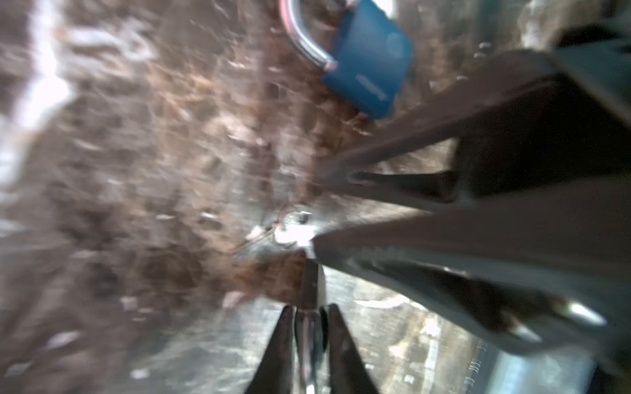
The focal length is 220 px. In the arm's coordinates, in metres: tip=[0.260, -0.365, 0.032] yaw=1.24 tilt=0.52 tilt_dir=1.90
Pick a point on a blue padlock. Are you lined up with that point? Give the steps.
Blue padlock: at (369, 64)
Spot straight below the gripper: (307, 317)
Error right in the picture ≈ 0.030 m
Error up in the picture ≈ 0.100 m
Picture right, in the arm's axes = (cos(yaw), sin(yaw)) = (cos(1.24), sin(1.24)) = (0.325, 0.946)
Picture up, in the arm's axes = (-sin(yaw), cos(yaw)) = (-0.946, 0.325)
Move = error right · picture right + error up · picture up = 0.030 · (0.325, 0.946) + 0.100 · (-0.946, 0.325) = (-0.085, 0.061) m
Goal = tip + move = (0.260, -0.365) + (-0.085, 0.061) = (0.175, -0.304) m
Distance to move = √((-0.085)² + 0.061²) = 0.105 m
Lined up (within 0.02 m)? 0.105 ≥ 0.02, so no
